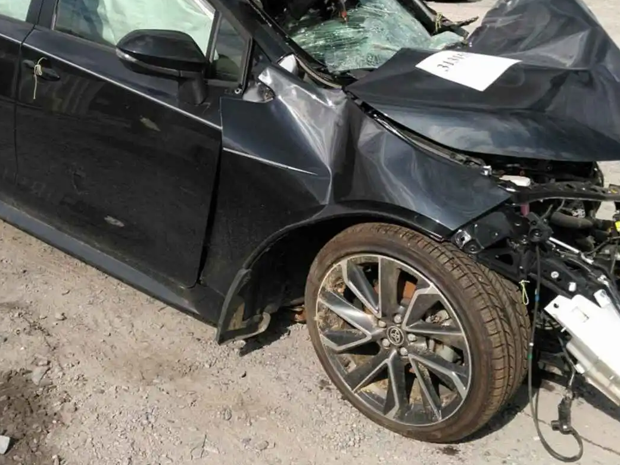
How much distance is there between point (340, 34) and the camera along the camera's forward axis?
339 cm

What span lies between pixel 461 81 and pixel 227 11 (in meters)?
0.95

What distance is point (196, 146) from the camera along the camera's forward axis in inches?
118

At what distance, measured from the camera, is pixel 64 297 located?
12.4 feet

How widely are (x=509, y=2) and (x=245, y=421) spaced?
6.93 ft

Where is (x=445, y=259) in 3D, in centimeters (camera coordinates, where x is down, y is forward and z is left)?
(9, 272, -45)

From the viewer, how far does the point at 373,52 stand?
11.1 feet

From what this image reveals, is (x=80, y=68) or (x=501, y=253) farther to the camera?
(x=80, y=68)

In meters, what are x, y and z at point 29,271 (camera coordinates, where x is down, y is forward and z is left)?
(0.20, 3.99, 1.46)

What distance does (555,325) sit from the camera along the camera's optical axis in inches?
113

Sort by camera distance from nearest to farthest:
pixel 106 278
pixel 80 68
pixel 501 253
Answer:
pixel 501 253, pixel 80 68, pixel 106 278

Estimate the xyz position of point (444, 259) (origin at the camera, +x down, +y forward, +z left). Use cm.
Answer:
(9, 272, -44)

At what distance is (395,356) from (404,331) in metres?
0.13

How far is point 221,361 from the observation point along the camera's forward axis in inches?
135

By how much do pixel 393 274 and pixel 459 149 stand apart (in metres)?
0.50

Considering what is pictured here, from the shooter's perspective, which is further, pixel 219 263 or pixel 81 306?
pixel 81 306

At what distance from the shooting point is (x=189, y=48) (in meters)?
2.90

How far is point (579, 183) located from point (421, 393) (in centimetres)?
94

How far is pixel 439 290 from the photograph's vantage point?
9.06ft

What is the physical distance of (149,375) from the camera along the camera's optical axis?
10.7 feet

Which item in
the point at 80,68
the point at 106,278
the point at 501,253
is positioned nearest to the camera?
the point at 501,253

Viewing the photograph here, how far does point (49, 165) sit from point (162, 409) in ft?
4.05

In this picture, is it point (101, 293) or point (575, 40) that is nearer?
point (575, 40)
